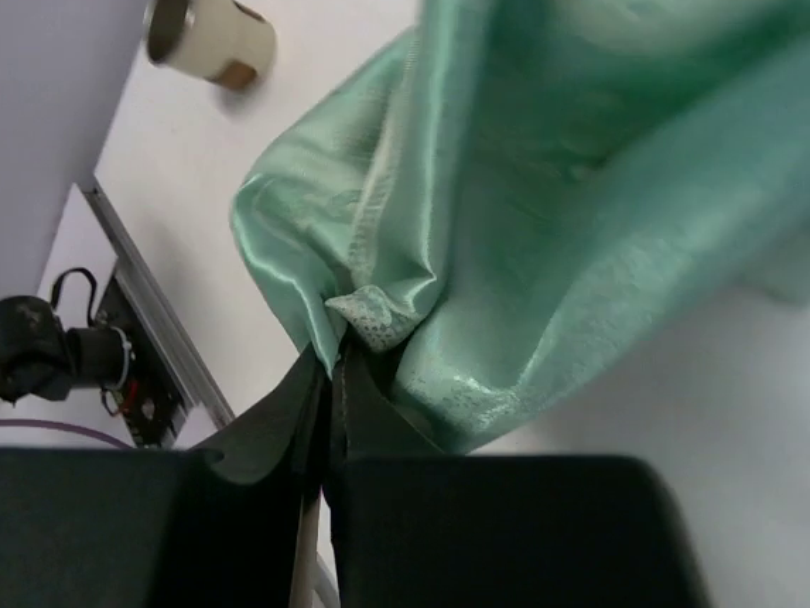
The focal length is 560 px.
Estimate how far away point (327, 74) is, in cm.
42.2
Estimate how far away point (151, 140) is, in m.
0.62
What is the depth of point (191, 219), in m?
0.54
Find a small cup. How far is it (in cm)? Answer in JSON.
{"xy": [205, 36], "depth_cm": 42.3}
